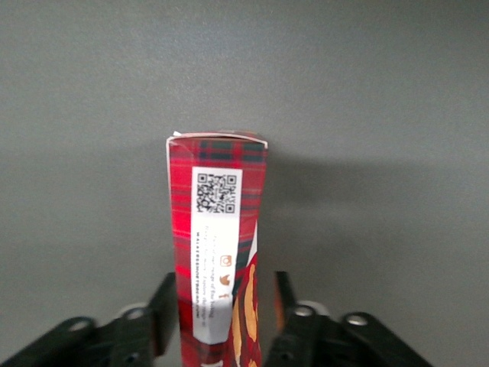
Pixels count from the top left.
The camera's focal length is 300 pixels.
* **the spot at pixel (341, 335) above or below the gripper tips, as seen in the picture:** below
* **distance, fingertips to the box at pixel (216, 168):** 76 mm
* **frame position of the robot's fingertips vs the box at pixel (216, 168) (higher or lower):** lower
